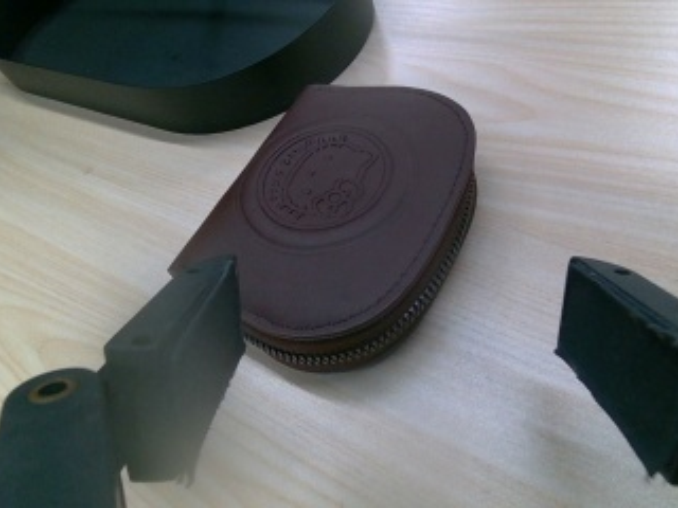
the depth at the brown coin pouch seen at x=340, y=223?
14.7 centimeters
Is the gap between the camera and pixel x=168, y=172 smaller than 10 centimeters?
no
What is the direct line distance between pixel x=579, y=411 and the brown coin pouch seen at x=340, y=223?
8.8 centimeters
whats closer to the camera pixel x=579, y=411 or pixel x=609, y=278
pixel x=609, y=278
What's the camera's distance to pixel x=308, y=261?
14.2 centimeters
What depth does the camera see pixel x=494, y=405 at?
13.1 centimeters
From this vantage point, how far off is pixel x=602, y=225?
15.1 centimeters
